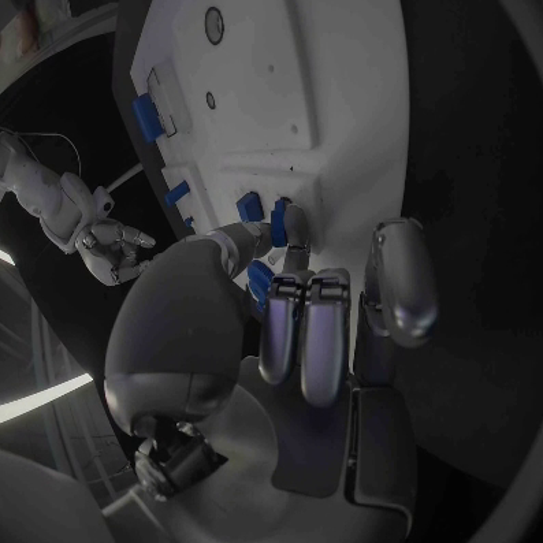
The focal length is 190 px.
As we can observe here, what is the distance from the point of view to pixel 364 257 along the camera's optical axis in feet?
0.37

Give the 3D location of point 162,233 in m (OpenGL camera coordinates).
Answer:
(-0.772, 0.210, -1.141)

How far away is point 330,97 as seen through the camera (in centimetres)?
7.2

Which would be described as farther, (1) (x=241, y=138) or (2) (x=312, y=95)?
(1) (x=241, y=138)

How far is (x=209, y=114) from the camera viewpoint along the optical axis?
4.94 inches

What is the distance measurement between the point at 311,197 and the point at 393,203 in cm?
4.9

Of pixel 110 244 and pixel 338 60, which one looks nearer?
pixel 338 60

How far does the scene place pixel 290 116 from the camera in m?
0.09

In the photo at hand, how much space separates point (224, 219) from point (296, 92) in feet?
0.56

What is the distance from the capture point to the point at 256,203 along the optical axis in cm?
14.8

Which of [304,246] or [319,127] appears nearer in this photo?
[319,127]

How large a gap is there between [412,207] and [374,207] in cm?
2.1

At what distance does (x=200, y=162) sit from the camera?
19.5 centimetres

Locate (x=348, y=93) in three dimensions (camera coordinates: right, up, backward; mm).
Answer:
(37, 65, -66)

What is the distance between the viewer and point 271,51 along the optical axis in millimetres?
67

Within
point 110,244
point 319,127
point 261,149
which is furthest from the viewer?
point 110,244

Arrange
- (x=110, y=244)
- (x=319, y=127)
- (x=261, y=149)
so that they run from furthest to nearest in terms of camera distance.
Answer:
(x=110, y=244)
(x=261, y=149)
(x=319, y=127)

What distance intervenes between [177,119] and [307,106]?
0.494 feet

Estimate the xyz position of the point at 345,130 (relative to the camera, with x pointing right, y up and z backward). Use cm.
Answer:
(3.9, 5.6, -7.8)

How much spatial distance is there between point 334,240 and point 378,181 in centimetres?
4.9

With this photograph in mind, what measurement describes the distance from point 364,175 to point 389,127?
25mm

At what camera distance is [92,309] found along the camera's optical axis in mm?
918

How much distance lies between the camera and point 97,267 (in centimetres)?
23.8
